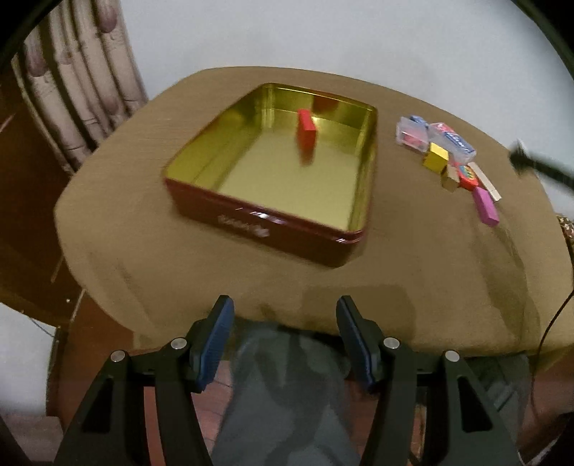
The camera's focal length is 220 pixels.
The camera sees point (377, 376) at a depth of 6.2 cm.
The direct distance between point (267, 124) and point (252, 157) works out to 7.8 cm.
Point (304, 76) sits 40.3 cm from the camera.
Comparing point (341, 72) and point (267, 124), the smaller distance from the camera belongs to point (267, 124).
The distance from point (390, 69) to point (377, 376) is 64.2 cm.
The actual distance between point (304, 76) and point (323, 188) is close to 36.8 cm.
